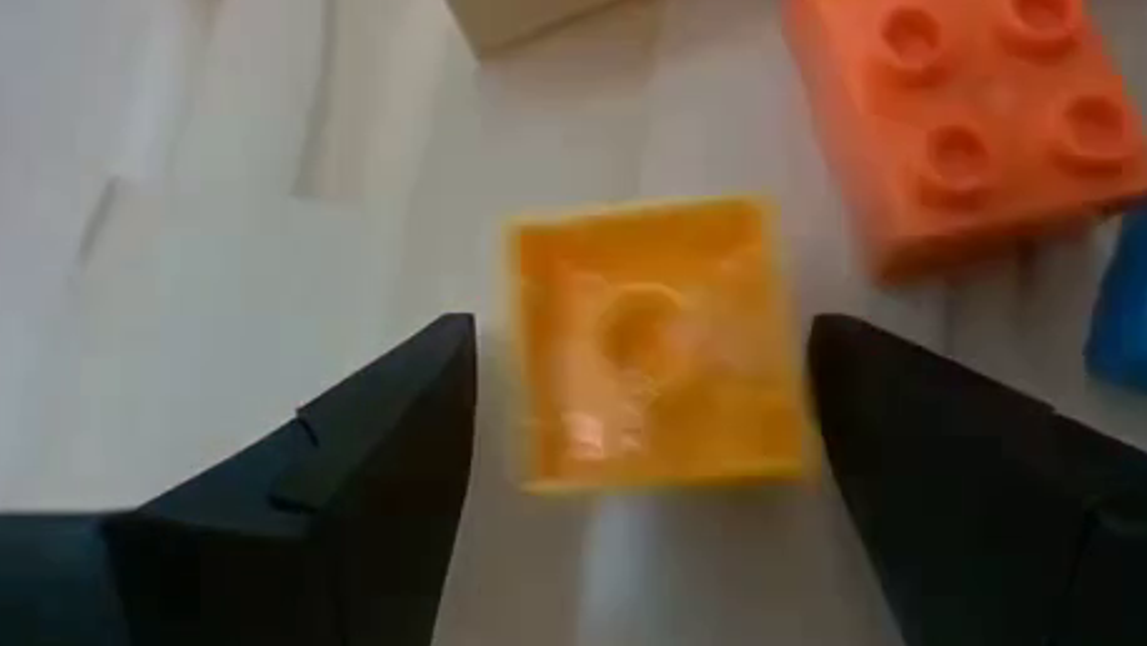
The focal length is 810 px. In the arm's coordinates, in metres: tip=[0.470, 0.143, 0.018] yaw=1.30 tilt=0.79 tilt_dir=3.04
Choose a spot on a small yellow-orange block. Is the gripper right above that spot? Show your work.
Small yellow-orange block: at (652, 339)
Going straight down, the gripper lands at: (643, 353)
Offset right in the picture ~ 0.002 m
Offset up in the picture ~ -0.004 m
Picture right, in the arm's axes = (cos(yaw), sin(yaw)) = (cos(1.30), sin(1.30)) = (0.267, 0.964)
Picture up, in the arm's axes = (-sin(yaw), cos(yaw)) = (-0.964, 0.267)
Move = offset right * picture right + offset up * picture up = 0.002 * (0.267, 0.964) + (-0.004) * (-0.964, 0.267) = (0.004, 0.001) m
New position = tip + move = (0.470, 0.143) + (0.004, 0.001) = (0.474, 0.144) m
Distance to move = sqrt(0.004**2 + 0.001**2) = 0.004 m
Lined up (within 0.02 m)? 0.004 < 0.02, so yes
